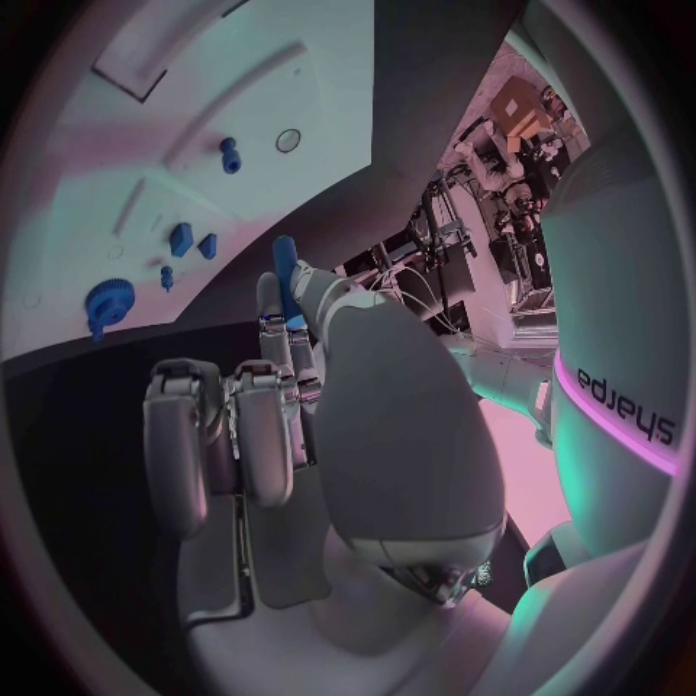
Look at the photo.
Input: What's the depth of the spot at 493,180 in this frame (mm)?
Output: 1530 millimetres
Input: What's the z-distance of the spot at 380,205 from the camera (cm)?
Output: 34.9 centimetres
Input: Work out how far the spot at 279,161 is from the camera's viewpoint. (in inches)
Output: 5.4 inches
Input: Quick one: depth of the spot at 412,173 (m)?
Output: 0.275 metres
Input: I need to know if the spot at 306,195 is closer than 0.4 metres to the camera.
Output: yes
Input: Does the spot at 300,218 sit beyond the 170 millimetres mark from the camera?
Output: yes
